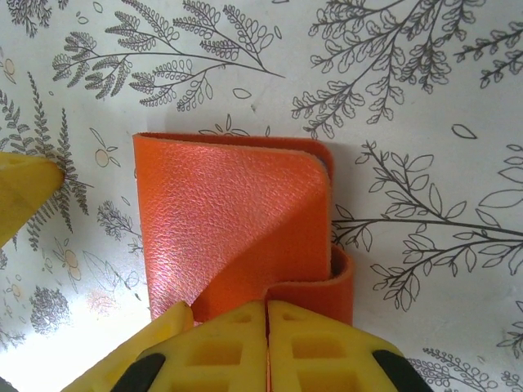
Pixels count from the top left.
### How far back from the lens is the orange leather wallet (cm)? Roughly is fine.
9

